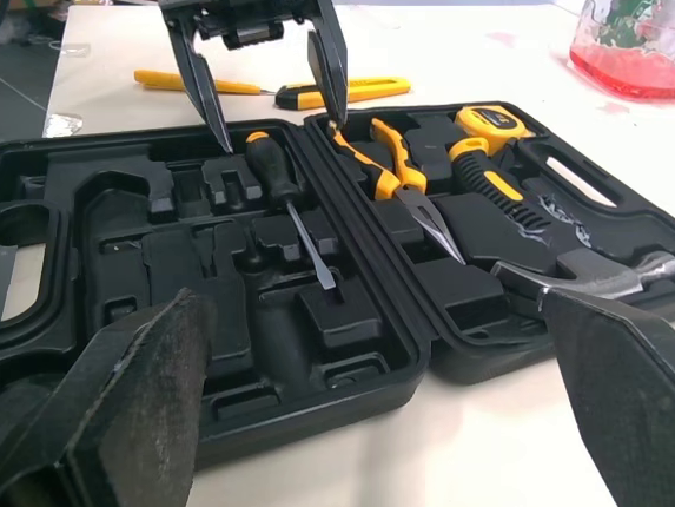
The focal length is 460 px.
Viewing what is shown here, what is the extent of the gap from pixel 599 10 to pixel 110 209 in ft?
1.88

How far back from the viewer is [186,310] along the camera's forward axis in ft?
0.28

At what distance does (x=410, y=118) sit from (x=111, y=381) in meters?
0.33

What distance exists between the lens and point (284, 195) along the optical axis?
0.27 m

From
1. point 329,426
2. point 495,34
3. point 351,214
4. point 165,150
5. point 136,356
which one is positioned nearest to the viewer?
point 136,356

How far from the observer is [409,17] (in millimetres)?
686

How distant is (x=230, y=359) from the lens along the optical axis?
7.40 inches

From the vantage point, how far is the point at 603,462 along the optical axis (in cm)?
7.6

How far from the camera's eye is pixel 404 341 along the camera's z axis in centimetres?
19.4

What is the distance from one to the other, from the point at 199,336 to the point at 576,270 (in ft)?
0.67

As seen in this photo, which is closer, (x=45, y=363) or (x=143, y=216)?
(x=45, y=363)

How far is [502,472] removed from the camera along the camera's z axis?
0.17m

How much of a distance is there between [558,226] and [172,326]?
9.35 inches

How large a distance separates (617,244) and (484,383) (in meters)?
0.12

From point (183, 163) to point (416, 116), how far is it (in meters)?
0.18

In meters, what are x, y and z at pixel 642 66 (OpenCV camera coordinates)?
(0.334, -0.205, 0.494)

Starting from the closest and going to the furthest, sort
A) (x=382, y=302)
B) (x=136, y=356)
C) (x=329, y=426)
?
(x=136, y=356), (x=329, y=426), (x=382, y=302)

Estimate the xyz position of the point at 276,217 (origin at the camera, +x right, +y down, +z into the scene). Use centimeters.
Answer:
(-3.4, -2.0, 25.7)

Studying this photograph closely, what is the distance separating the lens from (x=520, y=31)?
67.1 centimetres

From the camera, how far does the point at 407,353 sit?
0.19 m

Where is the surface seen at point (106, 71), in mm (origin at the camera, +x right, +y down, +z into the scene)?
(-222, -175, 449)

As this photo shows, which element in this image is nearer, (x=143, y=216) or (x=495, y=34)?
(x=143, y=216)
